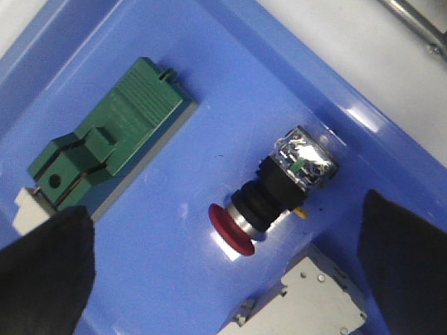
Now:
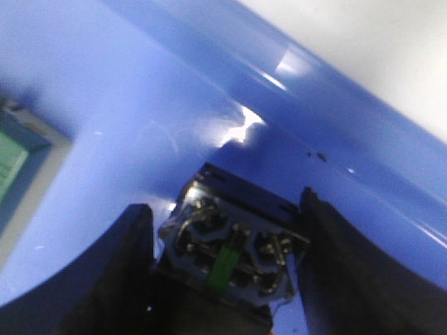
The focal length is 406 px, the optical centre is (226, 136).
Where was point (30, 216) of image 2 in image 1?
[167, 141]
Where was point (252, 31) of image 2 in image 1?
[304, 57]
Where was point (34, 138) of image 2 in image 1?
[185, 95]
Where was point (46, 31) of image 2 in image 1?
[197, 45]
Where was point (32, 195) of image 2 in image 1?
[173, 128]
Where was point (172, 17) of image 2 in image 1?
[266, 45]
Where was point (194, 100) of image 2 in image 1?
[268, 92]
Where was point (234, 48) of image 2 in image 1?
[294, 63]
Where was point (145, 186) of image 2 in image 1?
[232, 135]
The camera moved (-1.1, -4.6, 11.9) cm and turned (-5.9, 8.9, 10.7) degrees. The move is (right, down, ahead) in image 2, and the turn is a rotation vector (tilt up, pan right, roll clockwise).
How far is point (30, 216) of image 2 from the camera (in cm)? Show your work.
In image 1: (167, 141)
Lens distortion: small
With the camera's turn undone = (167, 141) rotated by (5.9, -8.9, -10.7) degrees = (99, 116)
Shift in y = 116 − 216 = -100 px
Pixels from centre = 116 − 136 = -20 px
Depth = (focal length × move down − pixels from centre × move ahead) / shift = (406 × (-4.6) − (-20) × 11.9) / (-100) = (-1867.6 − (-238)) / (-100) = -1629.6 / (-100) = 16.3 cm
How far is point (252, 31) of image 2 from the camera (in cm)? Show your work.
In image 1: (304, 57)
Lens distortion: small
With the camera's turn undone = (304, 57) rotated by (5.9, -8.9, -10.7) degrees = (221, 7)
Shift in x = 221 − 252 = -31 px
Pixels from centre = 221 − 226 = -5 px
Depth = (focal length × move right − pixels from centre × move ahead) / shift = (406 × (-1.1) − (-5) × 11.9) / (-31) = (-446.6 − (-59.5)) / (-31) = -387.1 / (-31) = 12.5 cm
